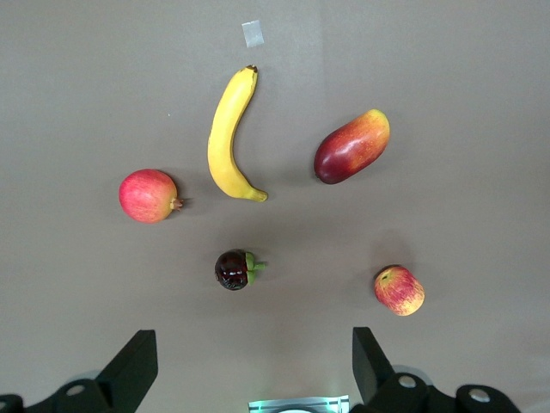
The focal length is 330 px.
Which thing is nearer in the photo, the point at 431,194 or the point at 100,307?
the point at 431,194

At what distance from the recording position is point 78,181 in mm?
511

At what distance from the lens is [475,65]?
455 mm

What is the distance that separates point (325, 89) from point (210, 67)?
16.2 centimetres

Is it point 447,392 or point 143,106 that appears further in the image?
point 447,392

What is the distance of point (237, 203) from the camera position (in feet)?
1.708

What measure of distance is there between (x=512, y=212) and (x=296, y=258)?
350 mm

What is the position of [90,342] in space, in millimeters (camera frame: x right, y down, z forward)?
(-344, 242, 607)

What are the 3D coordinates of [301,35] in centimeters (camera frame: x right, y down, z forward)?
(3.2, -23.5, 44.6)

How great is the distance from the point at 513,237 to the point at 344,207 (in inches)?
11.10

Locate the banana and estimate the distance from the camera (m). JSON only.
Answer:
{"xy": [229, 137], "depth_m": 0.461}

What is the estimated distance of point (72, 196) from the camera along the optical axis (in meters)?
0.519

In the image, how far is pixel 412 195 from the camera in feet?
1.685

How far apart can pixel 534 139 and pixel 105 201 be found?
0.656m

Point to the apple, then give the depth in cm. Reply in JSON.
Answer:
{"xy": [399, 289], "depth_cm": 49.6}

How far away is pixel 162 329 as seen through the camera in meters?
0.597

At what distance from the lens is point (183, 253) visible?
54.8 centimetres

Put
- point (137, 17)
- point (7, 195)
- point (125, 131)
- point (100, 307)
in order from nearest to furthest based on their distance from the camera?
point (137, 17) → point (125, 131) → point (7, 195) → point (100, 307)

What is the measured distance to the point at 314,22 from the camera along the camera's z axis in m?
0.441
